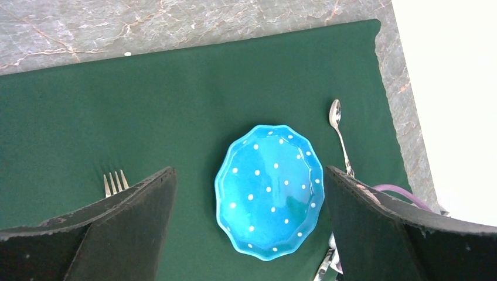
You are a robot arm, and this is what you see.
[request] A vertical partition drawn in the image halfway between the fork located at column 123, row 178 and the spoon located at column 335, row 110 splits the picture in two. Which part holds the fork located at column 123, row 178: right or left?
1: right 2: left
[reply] 2: left
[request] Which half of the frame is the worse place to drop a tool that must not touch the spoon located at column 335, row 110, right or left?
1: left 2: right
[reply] 2: right
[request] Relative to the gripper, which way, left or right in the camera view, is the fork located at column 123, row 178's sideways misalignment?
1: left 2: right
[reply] 1: left
